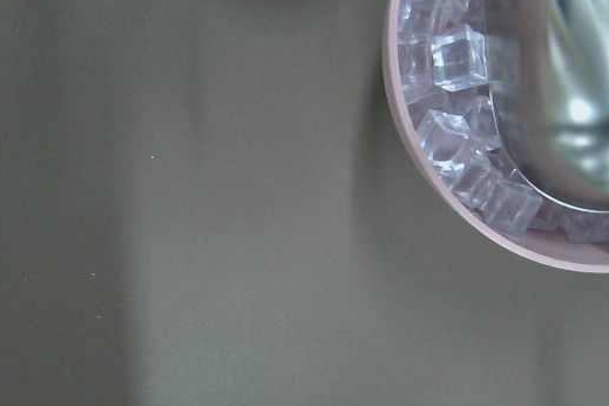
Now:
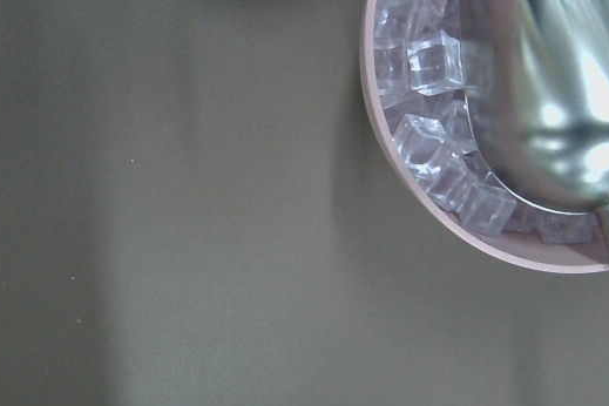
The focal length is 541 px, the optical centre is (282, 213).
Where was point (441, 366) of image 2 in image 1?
[462, 367]
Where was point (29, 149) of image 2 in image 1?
[51, 146]
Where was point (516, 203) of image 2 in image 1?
[542, 201]
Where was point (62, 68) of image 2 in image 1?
[83, 65]
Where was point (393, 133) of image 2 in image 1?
[416, 129]
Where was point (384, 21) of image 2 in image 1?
[407, 16]
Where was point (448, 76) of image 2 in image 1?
[473, 71]
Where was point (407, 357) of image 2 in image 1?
[428, 357]
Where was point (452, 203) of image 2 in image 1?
[475, 201]
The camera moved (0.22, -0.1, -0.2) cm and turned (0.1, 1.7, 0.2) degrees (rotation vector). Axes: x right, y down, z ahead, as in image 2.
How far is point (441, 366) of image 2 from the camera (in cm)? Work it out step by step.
In image 1: (462, 367)
Lens distortion: small
Corrected for the turn = (462, 367) rotated by (-0.1, -1.7, -0.2) degrees = (445, 366)
Shift in x = 445 − 441 = 4 px, too small to triangulate
Estimated depth ≈ 34.3 cm
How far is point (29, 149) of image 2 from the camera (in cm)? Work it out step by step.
In image 1: (51, 146)
Lens distortion: small
Corrected for the turn = (51, 146) rotated by (-0.1, -1.7, -0.2) degrees = (32, 147)
Shift in x = 32 − 29 = 3 px, too small to triangulate
Estimated depth ≈ 29.6 cm
